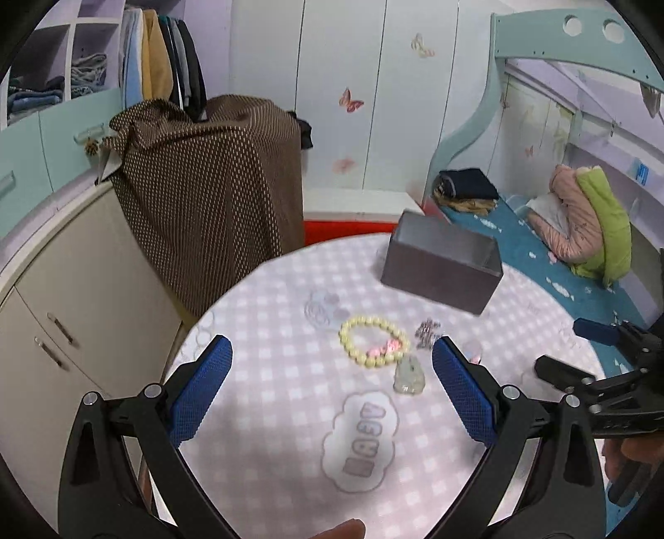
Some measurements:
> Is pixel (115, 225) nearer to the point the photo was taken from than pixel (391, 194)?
Yes
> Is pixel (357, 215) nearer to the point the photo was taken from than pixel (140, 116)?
No
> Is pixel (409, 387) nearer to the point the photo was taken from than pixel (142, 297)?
Yes
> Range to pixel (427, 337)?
26.0 cm
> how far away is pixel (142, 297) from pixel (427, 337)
86.7 cm
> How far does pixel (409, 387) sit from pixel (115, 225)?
81.5 cm
